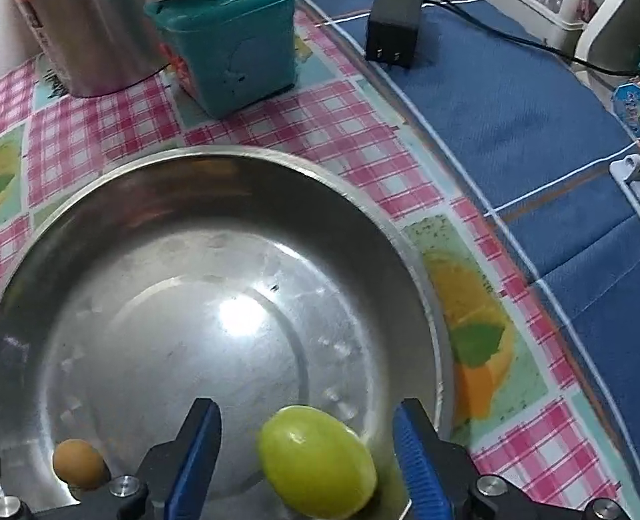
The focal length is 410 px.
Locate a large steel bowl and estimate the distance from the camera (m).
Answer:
(213, 312), 0.202 m

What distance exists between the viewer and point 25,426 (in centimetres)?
16.1

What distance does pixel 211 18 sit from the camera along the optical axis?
0.193 meters

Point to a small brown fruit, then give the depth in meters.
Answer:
(79, 464), 0.146 meters

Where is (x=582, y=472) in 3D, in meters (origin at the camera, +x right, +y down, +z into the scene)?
(0.135, 0.102, 0.155)

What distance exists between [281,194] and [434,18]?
26.4 cm

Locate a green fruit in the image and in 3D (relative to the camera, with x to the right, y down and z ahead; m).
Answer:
(316, 462), at (-0.001, 0.072, 0.134)

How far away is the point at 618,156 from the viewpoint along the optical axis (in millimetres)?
256

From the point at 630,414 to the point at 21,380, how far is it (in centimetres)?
33.9

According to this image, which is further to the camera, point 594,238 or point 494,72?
point 494,72

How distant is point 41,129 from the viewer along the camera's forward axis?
10.80 inches

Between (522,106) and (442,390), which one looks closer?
(442,390)

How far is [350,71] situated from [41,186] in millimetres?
243

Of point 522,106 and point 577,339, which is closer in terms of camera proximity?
point 577,339

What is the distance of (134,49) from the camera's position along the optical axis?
0.270 metres

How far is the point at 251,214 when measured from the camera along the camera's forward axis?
21.7 centimetres

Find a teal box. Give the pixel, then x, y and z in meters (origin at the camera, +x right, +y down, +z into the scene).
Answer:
(233, 38), at (-0.049, -0.131, 0.211)

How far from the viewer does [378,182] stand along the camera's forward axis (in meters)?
0.237

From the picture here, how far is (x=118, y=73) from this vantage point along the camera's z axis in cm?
27.8

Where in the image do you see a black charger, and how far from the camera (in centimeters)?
[396,27], 25.8 centimeters

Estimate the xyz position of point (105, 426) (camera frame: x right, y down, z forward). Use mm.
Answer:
(-108, 82, 174)

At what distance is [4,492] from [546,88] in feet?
1.497
